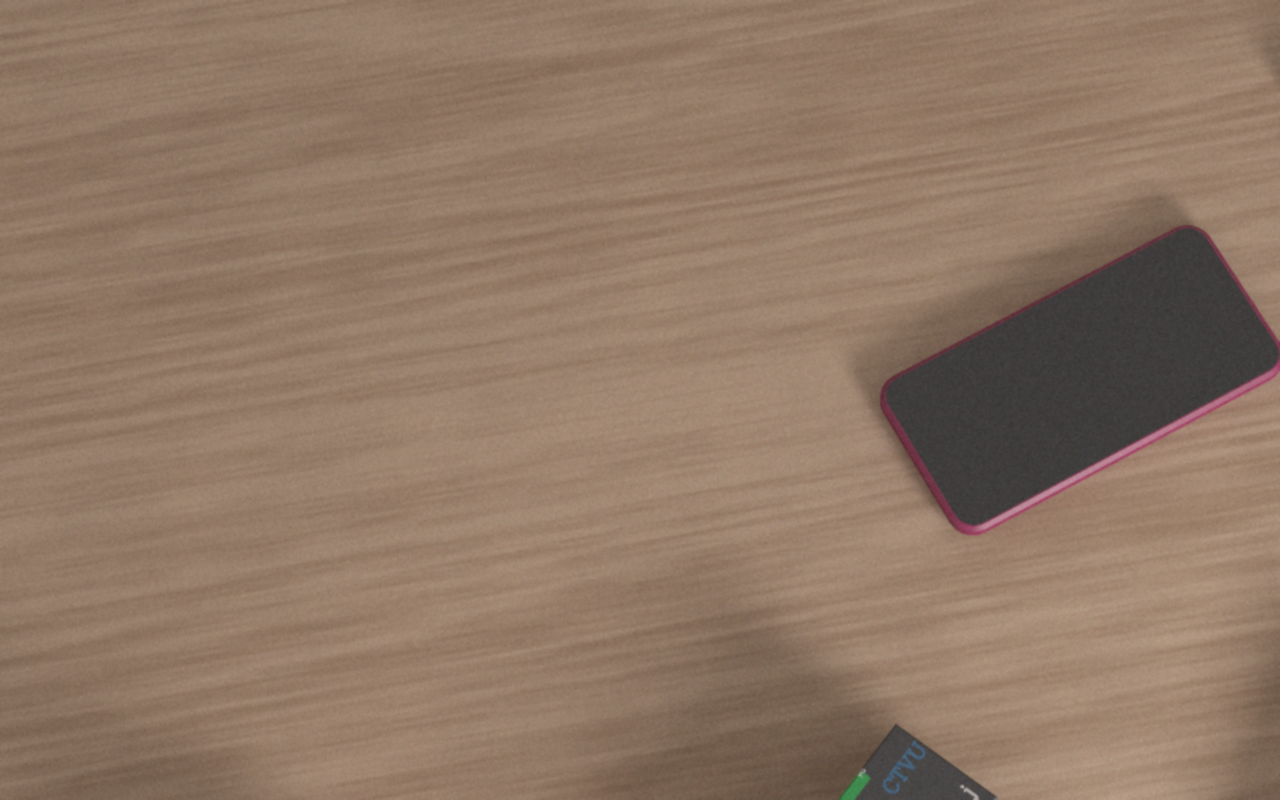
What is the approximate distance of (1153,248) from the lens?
120.5 cm

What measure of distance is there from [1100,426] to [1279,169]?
0.429ft

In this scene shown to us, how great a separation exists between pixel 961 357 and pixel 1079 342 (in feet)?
0.147

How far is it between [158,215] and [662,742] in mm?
290

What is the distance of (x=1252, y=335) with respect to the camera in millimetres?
1191

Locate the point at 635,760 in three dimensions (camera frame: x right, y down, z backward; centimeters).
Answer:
(-0.2, 13.1, -115.4)

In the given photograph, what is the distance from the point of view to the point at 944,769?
3.647 ft

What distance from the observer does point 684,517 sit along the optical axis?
1185 mm

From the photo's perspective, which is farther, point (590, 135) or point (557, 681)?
point (590, 135)

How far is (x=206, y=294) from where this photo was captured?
4.019ft

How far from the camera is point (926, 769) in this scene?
1112 millimetres

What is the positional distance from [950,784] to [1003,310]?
0.197m

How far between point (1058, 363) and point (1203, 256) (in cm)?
7.1

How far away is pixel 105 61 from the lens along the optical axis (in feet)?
4.139

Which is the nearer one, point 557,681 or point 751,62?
point 557,681

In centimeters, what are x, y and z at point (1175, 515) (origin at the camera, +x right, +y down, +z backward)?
(19.9, 4.3, -117.6)

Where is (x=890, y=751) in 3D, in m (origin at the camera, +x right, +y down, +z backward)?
(0.088, 0.124, -1.115)

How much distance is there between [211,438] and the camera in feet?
3.951

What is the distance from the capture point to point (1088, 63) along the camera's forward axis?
4.073 feet

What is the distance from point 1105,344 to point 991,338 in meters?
0.043
